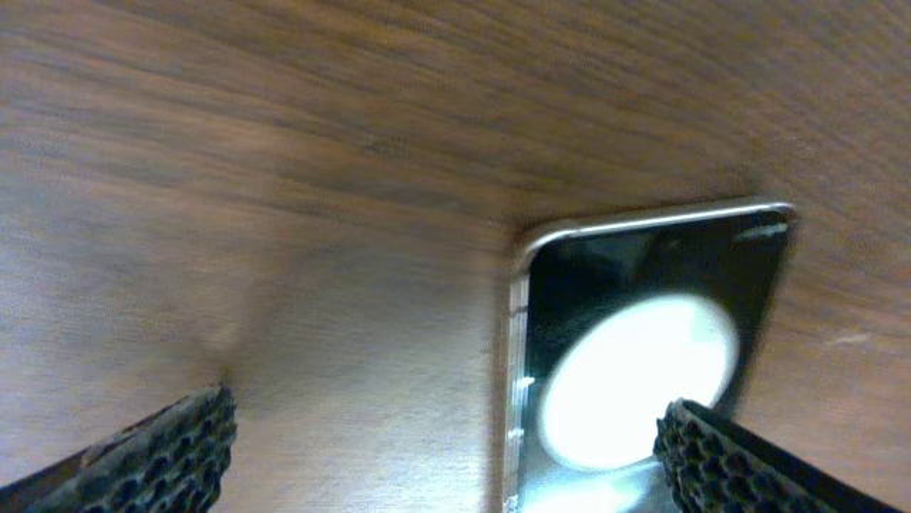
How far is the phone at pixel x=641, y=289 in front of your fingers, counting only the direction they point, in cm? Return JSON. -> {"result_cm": 2.6}
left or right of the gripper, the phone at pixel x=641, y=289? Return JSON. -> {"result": "right"}
